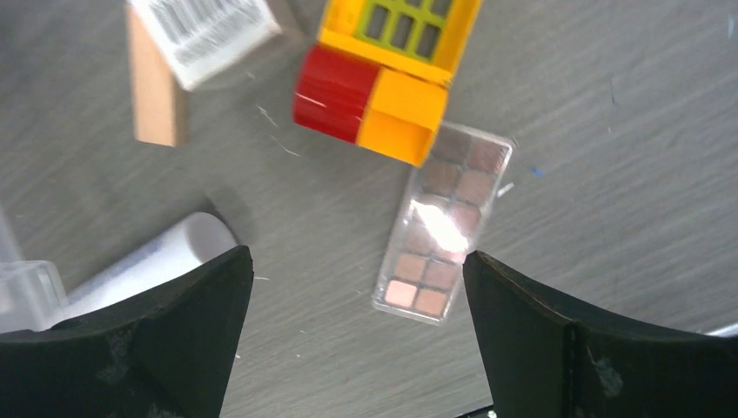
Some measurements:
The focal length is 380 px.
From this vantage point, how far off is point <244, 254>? ~14.2 centimeters.
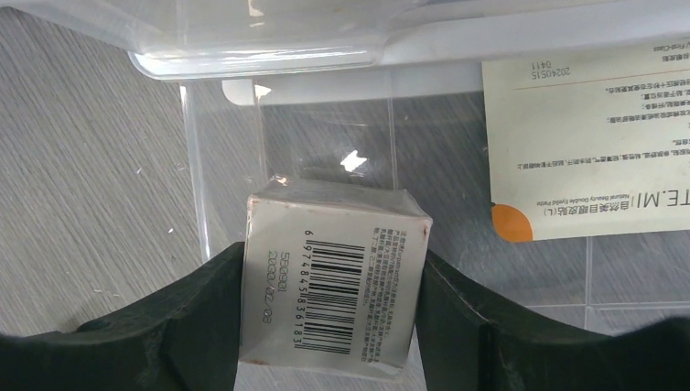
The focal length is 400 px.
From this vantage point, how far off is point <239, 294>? ~11.9 centimeters.
